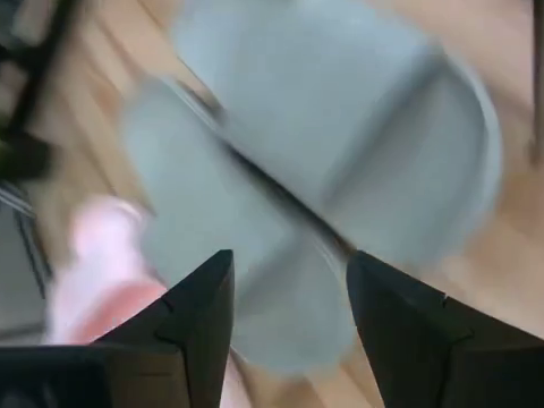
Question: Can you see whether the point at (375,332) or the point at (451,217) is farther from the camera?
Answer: point at (451,217)

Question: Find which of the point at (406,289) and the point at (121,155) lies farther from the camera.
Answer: point at (121,155)

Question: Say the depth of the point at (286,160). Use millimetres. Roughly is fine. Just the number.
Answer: 174

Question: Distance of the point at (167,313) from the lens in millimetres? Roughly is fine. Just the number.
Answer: 69

